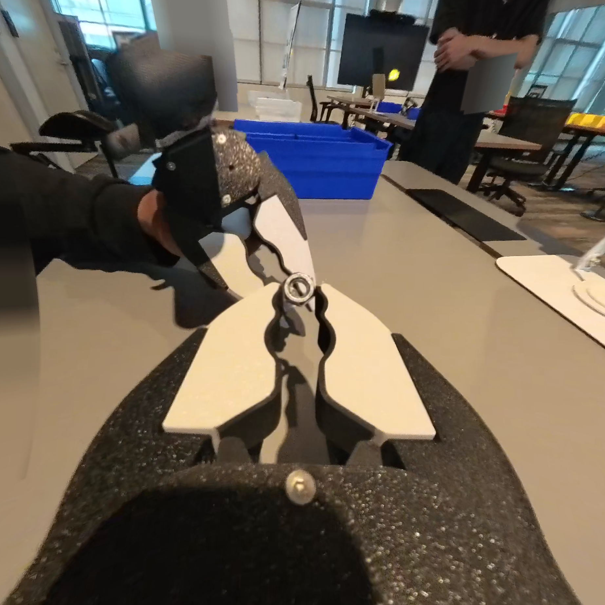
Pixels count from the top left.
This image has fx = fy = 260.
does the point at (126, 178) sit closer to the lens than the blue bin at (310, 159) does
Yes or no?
no

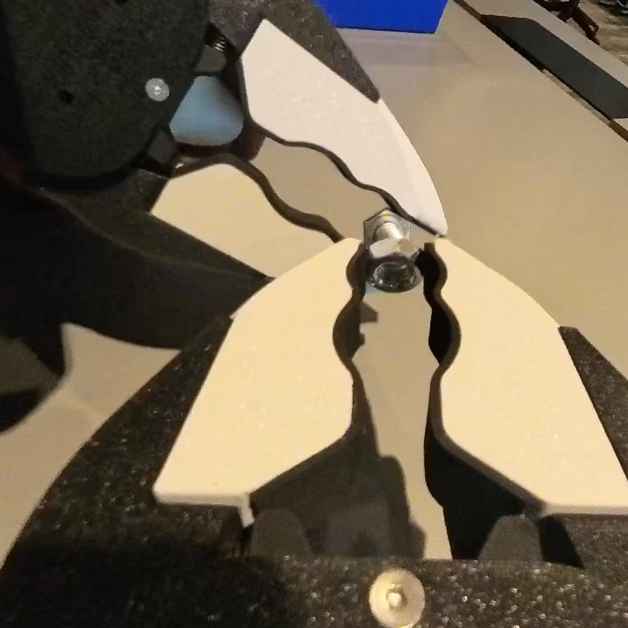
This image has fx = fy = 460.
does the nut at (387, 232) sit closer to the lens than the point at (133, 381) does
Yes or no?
yes

